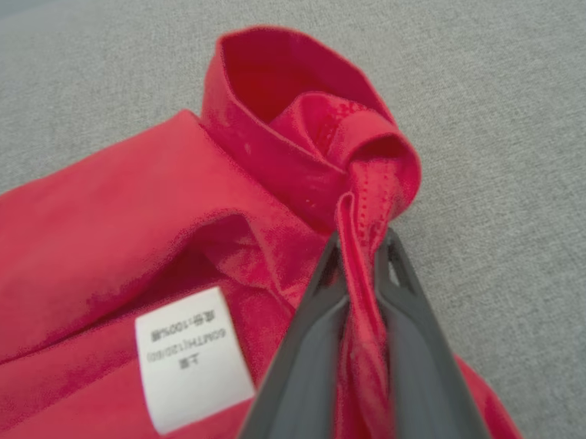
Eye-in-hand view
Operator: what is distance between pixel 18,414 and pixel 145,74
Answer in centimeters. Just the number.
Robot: 16.5
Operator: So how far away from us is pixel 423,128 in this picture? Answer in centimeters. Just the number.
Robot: 15.3
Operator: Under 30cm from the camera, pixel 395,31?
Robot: yes
